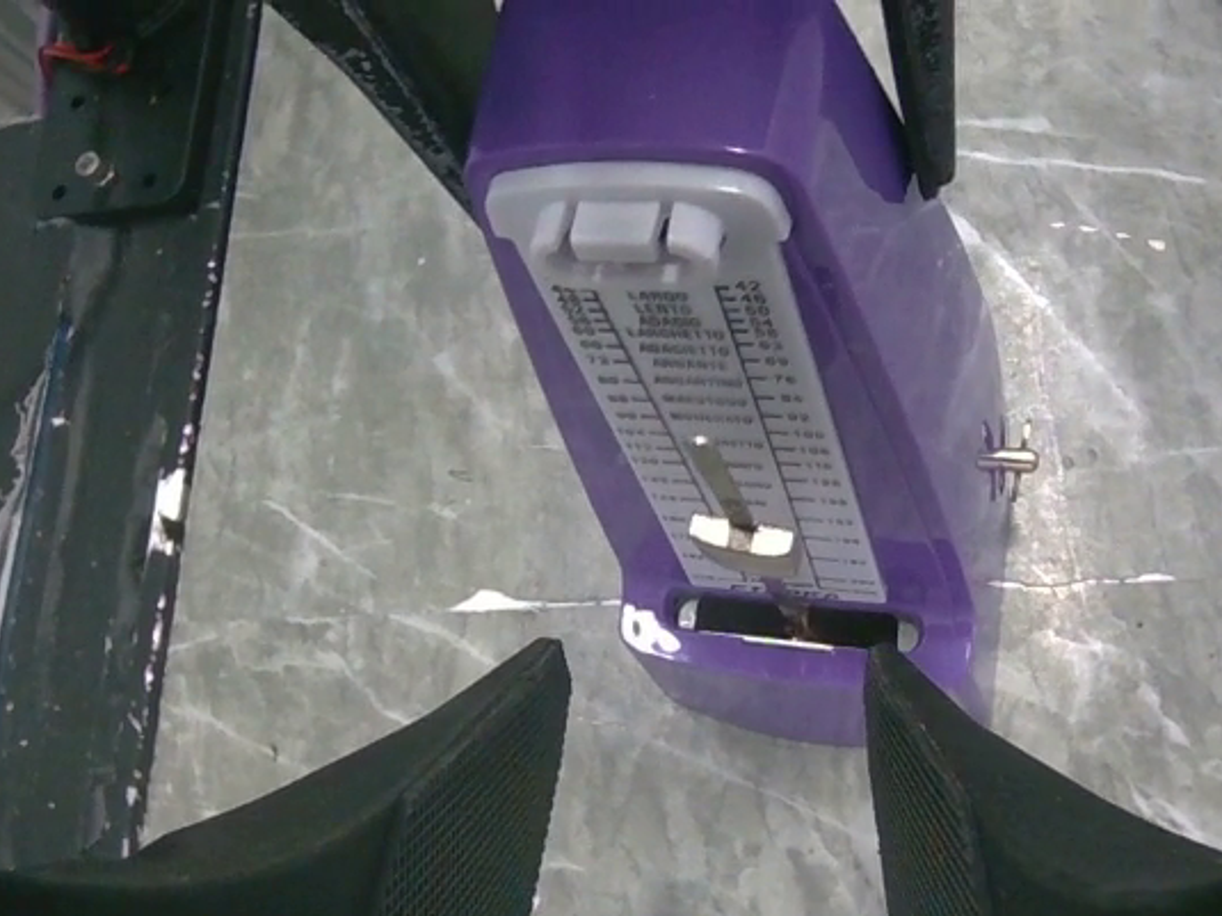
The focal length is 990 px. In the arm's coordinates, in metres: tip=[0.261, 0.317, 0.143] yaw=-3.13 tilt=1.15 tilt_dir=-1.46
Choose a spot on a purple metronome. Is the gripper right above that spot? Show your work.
Purple metronome: pixel (738, 279)
Going straight down, the gripper lands at: (808, 725)
Error right in the picture ≈ 0.016 m (measured in the arm's xy plane; from this camera angle, the point appears left of the landing spot)
Error up in the picture ≈ 0.035 m
Picture right, in the arm's axes = (cos(yaw), sin(yaw)) = (cos(-3.13), sin(-3.13)) = (-1.000, -0.012)
Picture up, in the arm's axes = (-sin(yaw), cos(yaw)) = (0.012, -1.000)
Move = error right · picture right + error up · picture up = 0.016 · (-1.000, -0.012) + 0.035 · (0.012, -1.000) = (-0.016, -0.035) m
New position = tip + move = (0.261, 0.317) + (-0.016, -0.035) = (0.245, 0.282) m
Distance to move = √((-0.016)² + (-0.035)²) = 0.038 m
Lined up (within 0.02 m)? 0.038 ≥ 0.02, so no
